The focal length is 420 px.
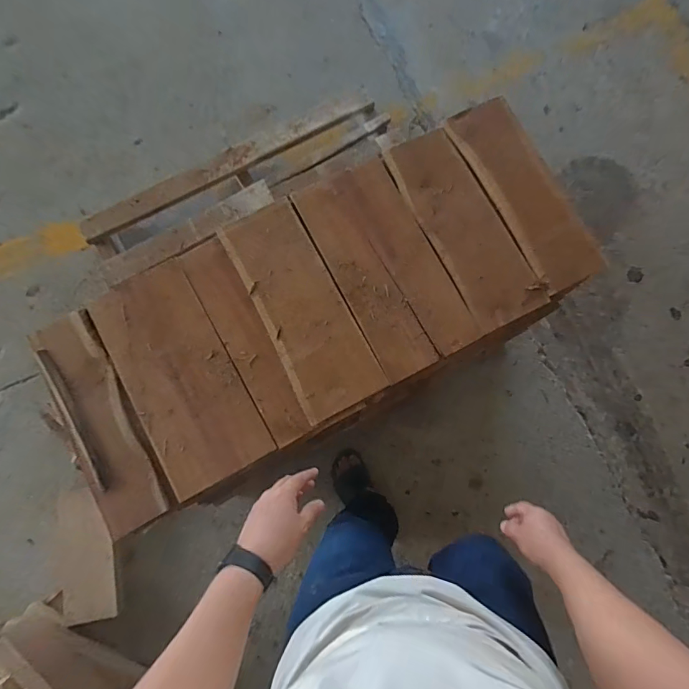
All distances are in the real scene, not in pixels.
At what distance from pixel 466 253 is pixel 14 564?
1631 millimetres

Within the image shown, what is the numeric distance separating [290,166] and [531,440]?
122.3 cm

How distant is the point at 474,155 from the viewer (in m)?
1.027

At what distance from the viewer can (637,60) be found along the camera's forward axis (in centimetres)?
172.3

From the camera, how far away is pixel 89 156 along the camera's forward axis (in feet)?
5.399

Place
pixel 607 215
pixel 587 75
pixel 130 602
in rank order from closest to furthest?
pixel 130 602 → pixel 607 215 → pixel 587 75

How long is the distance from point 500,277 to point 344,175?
438mm

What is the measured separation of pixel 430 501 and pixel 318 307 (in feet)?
2.407

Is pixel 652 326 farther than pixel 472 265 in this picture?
Yes

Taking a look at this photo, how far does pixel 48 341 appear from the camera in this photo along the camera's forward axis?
1012 millimetres

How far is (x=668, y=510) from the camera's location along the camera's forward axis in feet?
4.194

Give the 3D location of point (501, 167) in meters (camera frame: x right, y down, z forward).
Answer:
(0.387, -0.435, 1.016)

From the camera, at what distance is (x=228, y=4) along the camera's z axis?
1.779 m

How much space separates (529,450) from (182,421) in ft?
3.427

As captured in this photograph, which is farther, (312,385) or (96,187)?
(96,187)

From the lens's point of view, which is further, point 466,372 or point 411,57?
point 411,57

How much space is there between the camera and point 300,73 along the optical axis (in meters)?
1.692

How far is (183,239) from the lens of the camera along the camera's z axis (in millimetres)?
1366

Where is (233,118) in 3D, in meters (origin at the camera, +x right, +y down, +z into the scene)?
(-0.414, -0.849, 1.628)

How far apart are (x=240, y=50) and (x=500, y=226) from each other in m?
1.383

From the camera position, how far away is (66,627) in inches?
50.42

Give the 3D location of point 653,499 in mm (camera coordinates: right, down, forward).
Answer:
(987, 494, 1289)

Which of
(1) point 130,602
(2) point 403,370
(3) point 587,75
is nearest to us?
(2) point 403,370
